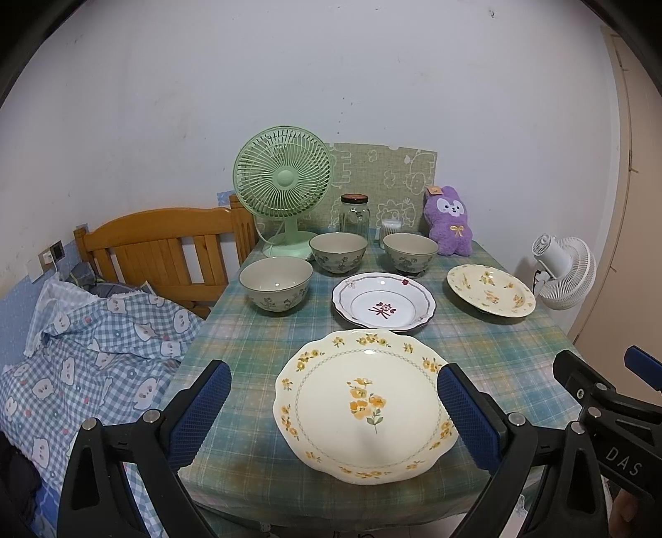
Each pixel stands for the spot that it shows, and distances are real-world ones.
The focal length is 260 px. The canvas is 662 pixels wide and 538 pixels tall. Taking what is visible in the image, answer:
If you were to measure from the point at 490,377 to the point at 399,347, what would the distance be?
149 millimetres

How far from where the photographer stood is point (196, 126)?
2.086 feet

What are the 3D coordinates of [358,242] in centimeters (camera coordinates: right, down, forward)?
(6.2, -5.9, 57.0)

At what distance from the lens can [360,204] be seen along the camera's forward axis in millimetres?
630

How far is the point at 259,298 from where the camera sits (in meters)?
0.39

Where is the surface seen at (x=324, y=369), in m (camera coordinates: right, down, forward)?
(-0.008, 0.127, 0.307)

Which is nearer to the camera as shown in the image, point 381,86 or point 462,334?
point 462,334

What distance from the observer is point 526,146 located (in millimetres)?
622

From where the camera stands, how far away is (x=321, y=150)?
50.3 centimetres

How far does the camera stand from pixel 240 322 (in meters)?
0.41

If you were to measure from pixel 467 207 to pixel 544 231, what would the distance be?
41.4 centimetres

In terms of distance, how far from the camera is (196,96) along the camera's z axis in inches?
23.12

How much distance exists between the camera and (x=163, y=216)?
0.74 m

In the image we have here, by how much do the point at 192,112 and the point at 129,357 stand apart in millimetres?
763

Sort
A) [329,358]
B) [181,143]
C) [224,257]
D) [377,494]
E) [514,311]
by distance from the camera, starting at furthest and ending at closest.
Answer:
[224,257] > [181,143] > [514,311] > [329,358] > [377,494]

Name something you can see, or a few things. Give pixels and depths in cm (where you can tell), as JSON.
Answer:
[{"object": "purple plush toy", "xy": [449, 223], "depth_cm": 64.7}, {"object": "red motif", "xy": [381, 311], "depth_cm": 42.9}, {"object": "glass jar", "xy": [354, 215]}, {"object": "green fan", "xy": [284, 187], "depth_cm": 50.1}]

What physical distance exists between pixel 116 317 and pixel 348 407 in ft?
2.69
